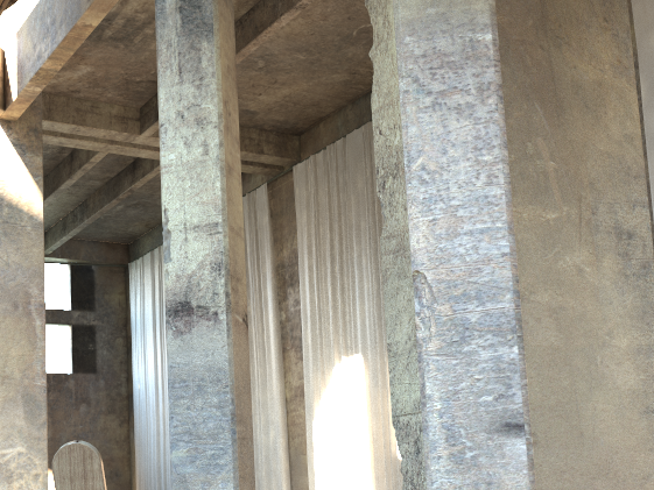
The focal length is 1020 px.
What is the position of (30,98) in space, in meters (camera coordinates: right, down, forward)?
(-2.88, -1.42, 10.05)

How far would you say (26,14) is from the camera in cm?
1094

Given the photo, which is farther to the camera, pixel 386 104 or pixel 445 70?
pixel 386 104

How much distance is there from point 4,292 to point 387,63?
638 centimetres

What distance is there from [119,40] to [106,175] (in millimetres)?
6722

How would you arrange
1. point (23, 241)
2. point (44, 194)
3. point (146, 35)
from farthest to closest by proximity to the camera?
point (44, 194), point (146, 35), point (23, 241)

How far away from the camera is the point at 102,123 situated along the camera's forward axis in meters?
19.3

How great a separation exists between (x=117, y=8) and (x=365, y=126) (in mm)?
5437

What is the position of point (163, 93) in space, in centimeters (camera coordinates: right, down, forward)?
(-80, -73, 508)

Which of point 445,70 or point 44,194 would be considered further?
point 44,194

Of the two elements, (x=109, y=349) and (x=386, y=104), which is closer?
(x=386, y=104)

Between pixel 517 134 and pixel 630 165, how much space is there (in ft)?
2.30

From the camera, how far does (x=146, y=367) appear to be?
27.0 metres

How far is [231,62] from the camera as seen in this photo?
5.28 metres

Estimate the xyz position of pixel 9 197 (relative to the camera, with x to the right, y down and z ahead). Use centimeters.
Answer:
(-321, -48, 1032)

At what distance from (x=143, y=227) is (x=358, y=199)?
386 inches

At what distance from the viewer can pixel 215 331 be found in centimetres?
474

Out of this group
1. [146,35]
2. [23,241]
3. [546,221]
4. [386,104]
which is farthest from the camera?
[146,35]

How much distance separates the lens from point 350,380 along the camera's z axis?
756 inches

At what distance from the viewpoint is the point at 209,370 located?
4695 mm

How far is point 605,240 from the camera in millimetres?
4656

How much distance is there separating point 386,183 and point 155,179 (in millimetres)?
19675

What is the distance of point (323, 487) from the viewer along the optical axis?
63.7 feet
